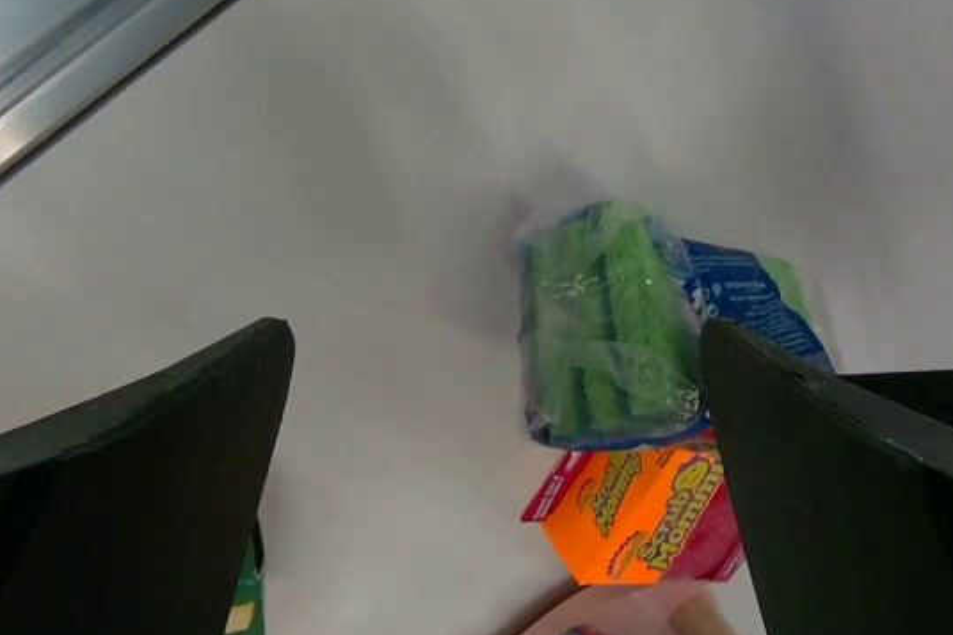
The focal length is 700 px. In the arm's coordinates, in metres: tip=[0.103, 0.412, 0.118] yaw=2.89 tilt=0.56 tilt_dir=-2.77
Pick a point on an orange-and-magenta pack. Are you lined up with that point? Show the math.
Orange-and-magenta pack: at (653, 514)
Going straight down, the gripper lands at: (347, 141)
Error right in the image ≈ 0.118 m
Error up in the image ≈ -0.206 m
Image right, in the arm's axes = (cos(yaw), sin(yaw)) = (cos(2.89), sin(2.89)) = (-0.969, 0.249)
Image up, in the arm's axes = (-sin(yaw), cos(yaw)) = (-0.249, -0.969)
Move = error right * image right + error up * image up = 0.118 * (-0.969, 0.249) + (-0.206) * (-0.249, -0.969) = (-0.063, 0.229) m
Goal = tip + move = (0.103, 0.412) + (-0.063, 0.229) = (0.040, 0.641) m
Distance to move = sqrt((-0.063)^2 + 0.229^2) = 0.238 m
Lined up (within 0.02 m)? 0.238 >= 0.02, so no
